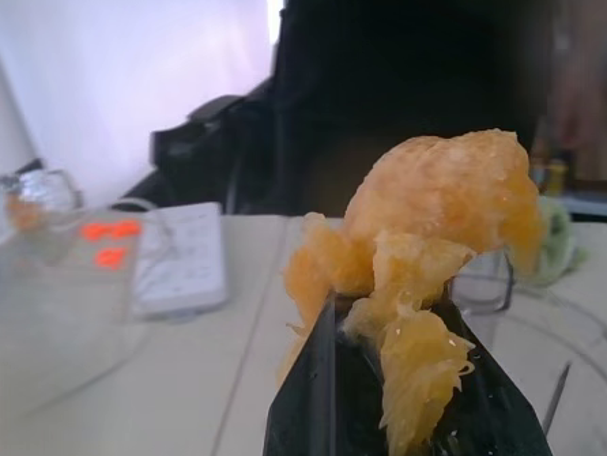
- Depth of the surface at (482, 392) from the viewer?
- 0.06 metres
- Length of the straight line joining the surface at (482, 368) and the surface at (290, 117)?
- 0.80 metres
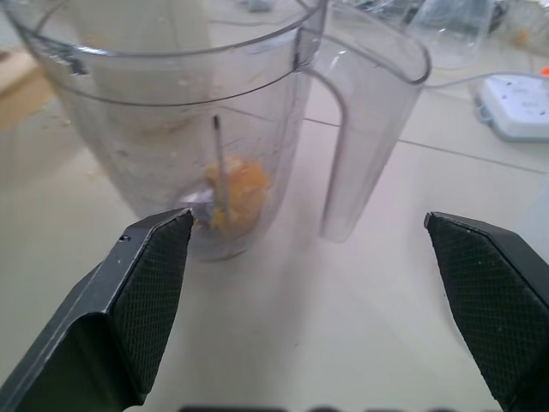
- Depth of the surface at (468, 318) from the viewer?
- 0.08 metres
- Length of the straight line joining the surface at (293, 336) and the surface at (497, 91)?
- 0.37 metres
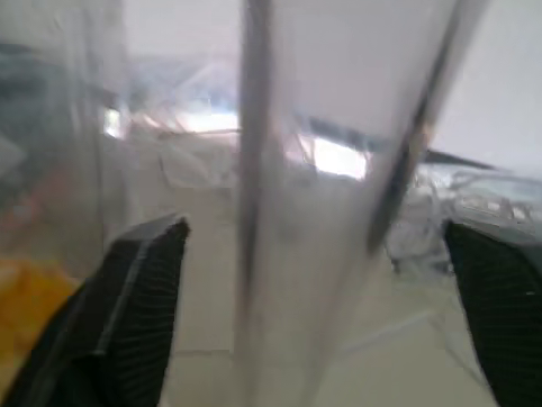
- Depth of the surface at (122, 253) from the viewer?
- 0.07 metres
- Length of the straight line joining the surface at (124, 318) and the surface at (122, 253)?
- 0.01 metres
